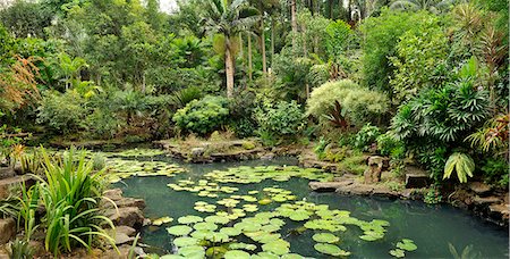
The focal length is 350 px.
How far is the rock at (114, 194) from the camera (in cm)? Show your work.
Edge pixels: (103, 195), (122, 192)
Actual size ≈ 31.8 cm
Size in the image = √((122 - 103)² + (195 - 192)²) = 19 px
Distance from the camera = focal length × actual size / size in the image = 350 × 31.8 / 19 = 585.8 cm
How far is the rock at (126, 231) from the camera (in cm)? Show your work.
Edge pixels: (115, 227), (135, 232)
Actual size ≈ 26.3 cm
Size in the image = √((135 - 115)² + (232 - 227)²) = 21 px
Distance from the camera = focal length × actual size / size in the image = 350 × 26.3 / 21 = 438.3 cm
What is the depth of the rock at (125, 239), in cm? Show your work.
Edge pixels: (114, 237), (134, 238)
Actual size ≈ 22.8 cm
Size in the image = √((134 - 114)² + (238 - 237)²) = 20 px
Distance from the camera = focal length × actual size / size in the image = 350 × 22.8 / 20 = 399.0 cm
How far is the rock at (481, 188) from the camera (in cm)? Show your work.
Edge pixels: (468, 184), (490, 191)
Actual size ≈ 37.6 cm
Size in the image = √((490 - 468)² + (191 - 184)²) = 23 px
Distance from the camera = focal length × actual size / size in the image = 350 × 37.6 / 23 = 572.2 cm
